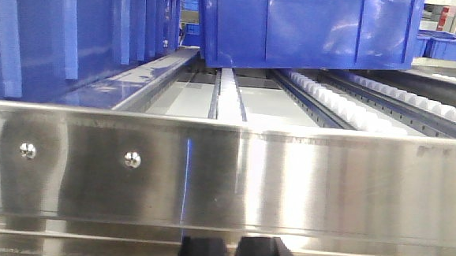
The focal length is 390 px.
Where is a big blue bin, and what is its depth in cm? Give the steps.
Pixel: (335, 24)
Edge pixels: (201, 25), (418, 25)
Size in the image = 418 − 201 = 217 px
Actual size ≈ 44.2 cm
Depth = focal length × actual size / size in the image = 390 × 44.2 / 217 = 79.4 cm
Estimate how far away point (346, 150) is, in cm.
21.5
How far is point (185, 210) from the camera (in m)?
0.225
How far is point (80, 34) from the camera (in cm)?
32.8
